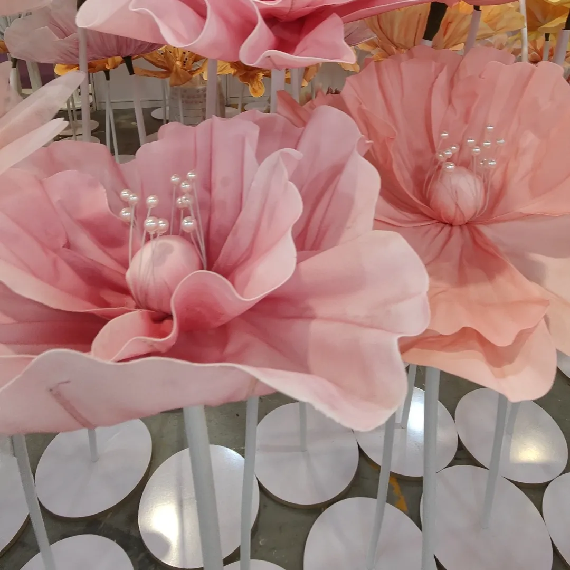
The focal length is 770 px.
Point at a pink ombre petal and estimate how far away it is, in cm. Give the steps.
Pixel: (491, 360)
Opposite edges: (400, 347), (556, 369)
Span in the image = sqrt((556 - 400)^2 + (369 - 347)^2) = 158 px
Physical span: about 24.7 cm
Distance from the camera = focal length * physical span / span in the image = 770 * 24.7 / 158 = 120.4 cm
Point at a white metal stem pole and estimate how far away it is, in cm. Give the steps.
Pixel: (494, 461)
Opposite edges: (485, 528), (503, 396)
Span in the image = sqrt((503 - 485)^2 + (528 - 396)^2) = 133 px
Physical span: about 35.0 cm
Distance from the camera = focal length * physical span / span in the image = 770 * 35.0 / 133 = 202.6 cm
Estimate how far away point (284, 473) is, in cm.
228.9
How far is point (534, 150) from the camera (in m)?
1.333
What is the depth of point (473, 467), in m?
2.294
